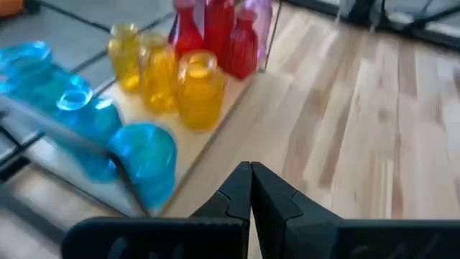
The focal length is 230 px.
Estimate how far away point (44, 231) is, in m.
0.270
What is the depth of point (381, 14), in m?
0.705
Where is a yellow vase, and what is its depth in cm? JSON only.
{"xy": [202, 78], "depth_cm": 27.8}
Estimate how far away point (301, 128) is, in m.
0.426
